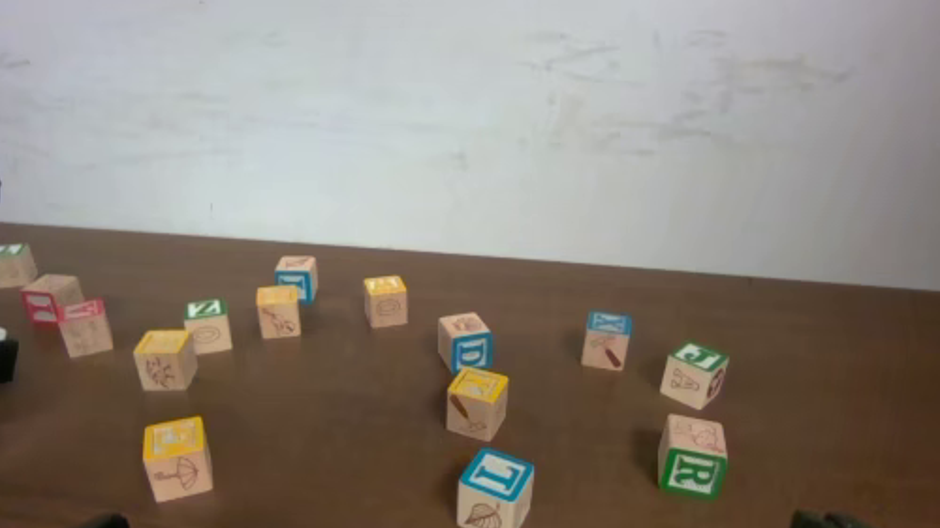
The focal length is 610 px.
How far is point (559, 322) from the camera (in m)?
0.511
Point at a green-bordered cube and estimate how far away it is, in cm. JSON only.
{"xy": [692, 453], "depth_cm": 33.3}
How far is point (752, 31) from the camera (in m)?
0.494
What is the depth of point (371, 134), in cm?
58.6
